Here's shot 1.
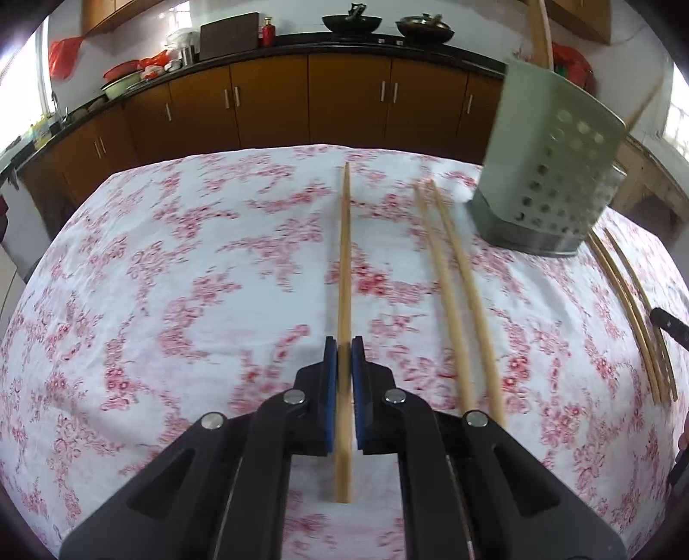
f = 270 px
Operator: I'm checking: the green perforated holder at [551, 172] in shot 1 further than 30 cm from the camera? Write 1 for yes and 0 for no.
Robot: 0
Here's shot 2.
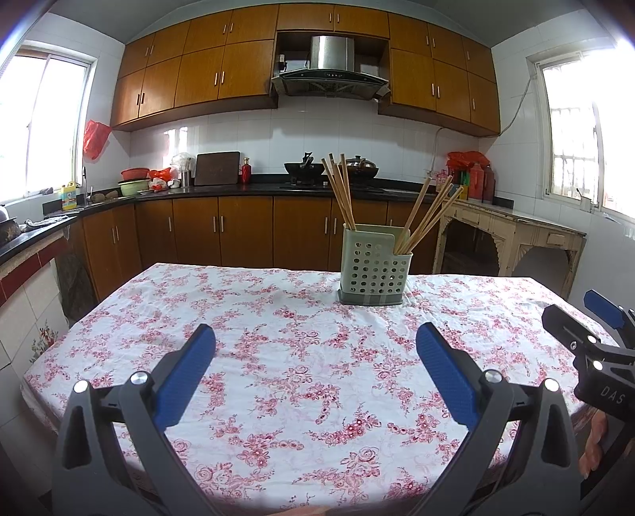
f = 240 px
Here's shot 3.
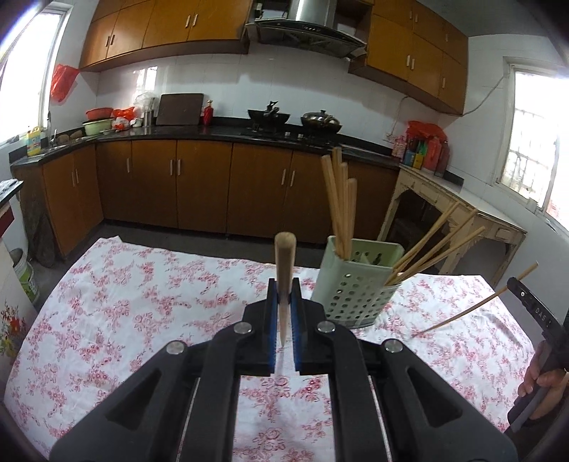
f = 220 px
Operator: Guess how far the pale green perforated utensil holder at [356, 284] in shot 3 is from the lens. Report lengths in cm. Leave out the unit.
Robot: 28
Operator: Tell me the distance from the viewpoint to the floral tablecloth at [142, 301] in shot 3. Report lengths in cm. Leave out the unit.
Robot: 30
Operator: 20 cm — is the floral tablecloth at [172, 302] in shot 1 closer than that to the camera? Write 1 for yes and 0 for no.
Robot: 1
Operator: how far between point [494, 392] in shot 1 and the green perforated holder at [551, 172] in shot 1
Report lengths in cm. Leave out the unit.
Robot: 15
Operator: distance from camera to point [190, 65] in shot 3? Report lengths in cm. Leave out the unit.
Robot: 136
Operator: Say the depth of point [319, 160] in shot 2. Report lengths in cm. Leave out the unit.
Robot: 197
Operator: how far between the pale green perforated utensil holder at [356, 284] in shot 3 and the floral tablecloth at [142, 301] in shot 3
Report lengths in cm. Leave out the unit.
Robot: 34
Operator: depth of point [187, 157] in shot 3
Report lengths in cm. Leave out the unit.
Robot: 126
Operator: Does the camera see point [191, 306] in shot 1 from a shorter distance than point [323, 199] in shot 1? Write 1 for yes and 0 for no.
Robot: 1
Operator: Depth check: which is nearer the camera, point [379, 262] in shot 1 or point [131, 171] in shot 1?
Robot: point [379, 262] in shot 1
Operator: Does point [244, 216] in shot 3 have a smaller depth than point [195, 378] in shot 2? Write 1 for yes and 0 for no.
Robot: 0
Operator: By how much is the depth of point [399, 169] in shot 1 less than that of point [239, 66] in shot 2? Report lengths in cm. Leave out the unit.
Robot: 110
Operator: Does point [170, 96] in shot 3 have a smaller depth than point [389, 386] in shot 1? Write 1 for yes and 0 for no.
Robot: 0
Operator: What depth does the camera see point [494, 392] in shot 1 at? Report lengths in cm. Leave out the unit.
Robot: 11
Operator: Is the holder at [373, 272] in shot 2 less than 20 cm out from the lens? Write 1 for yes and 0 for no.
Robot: 0
